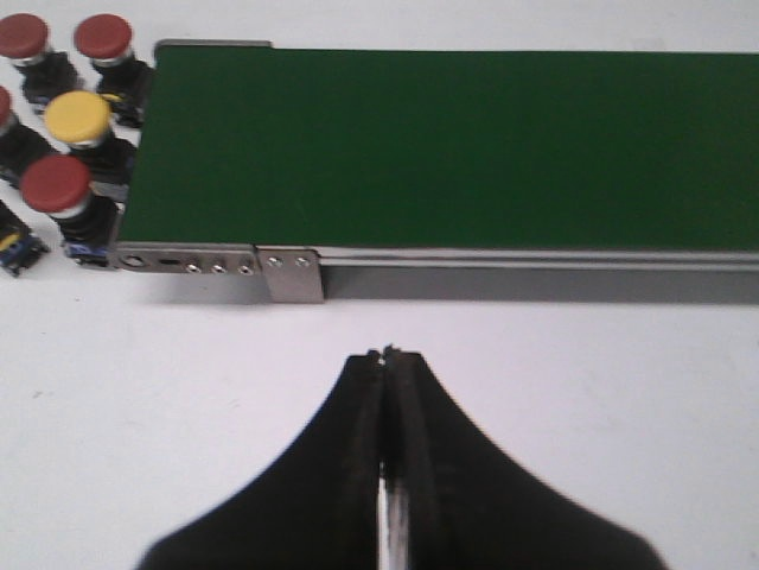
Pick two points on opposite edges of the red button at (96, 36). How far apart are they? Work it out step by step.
Physical span ≈ 3.6 cm
Opposite edges: (74, 36), (131, 36)
Span in the image = 131 - 74 = 57 px
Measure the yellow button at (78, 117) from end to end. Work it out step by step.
Physical span ≈ 3.8 cm
Opposite edges: (44, 117), (109, 117)
Span in the image = 109 - 44 = 65 px
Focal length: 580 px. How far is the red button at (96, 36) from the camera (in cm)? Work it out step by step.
Distance from the camera = focal length * physical span / span in the image = 580 * 3.6 / 57 = 36.6 cm
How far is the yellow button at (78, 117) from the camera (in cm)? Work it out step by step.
Distance from the camera = focal length * physical span / span in the image = 580 * 3.8 / 65 = 33.9 cm
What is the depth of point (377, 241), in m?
0.326
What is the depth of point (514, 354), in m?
0.370
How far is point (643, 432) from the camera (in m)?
0.349
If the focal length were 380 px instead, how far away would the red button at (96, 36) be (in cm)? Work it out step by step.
Distance from the camera = focal length * physical span / span in the image = 380 * 3.6 / 57 = 24.0 cm
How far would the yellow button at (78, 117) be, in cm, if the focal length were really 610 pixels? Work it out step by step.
Distance from the camera = focal length * physical span / span in the image = 610 * 3.8 / 65 = 35.7 cm
